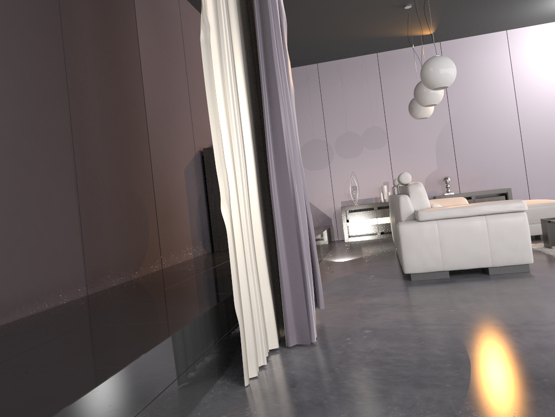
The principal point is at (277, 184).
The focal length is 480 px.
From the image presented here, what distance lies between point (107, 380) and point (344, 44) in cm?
673

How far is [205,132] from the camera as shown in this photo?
5235 millimetres

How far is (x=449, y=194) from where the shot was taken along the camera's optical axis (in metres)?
7.59

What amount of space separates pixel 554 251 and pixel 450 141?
3679 mm

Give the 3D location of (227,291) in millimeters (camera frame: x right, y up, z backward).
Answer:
(-251, -535, -2401)

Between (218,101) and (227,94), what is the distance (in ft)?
0.41

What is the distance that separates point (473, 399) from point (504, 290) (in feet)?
5.53

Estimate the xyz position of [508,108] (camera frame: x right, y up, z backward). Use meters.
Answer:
(3.60, 1.18, -7.49)

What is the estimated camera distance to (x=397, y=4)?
5947 millimetres

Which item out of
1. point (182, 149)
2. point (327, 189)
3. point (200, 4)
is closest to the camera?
point (182, 149)

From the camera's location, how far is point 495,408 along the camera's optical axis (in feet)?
4.87

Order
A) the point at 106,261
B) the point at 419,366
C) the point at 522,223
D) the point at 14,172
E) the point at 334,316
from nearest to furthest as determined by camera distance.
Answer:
1. the point at 419,366
2. the point at 14,172
3. the point at 334,316
4. the point at 106,261
5. the point at 522,223

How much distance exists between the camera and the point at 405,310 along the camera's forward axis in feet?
9.29

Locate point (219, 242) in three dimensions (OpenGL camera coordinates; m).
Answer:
(-0.59, -0.60, -4.92)

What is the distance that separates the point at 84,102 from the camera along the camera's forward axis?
306 centimetres

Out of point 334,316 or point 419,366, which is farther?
point 334,316

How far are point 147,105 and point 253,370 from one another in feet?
8.50

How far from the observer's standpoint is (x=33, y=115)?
258cm

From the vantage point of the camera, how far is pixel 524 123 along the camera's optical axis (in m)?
7.44

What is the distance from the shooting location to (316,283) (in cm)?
287

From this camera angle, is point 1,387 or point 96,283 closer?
point 1,387

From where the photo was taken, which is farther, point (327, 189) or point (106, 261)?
point (327, 189)

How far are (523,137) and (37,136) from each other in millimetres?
7054
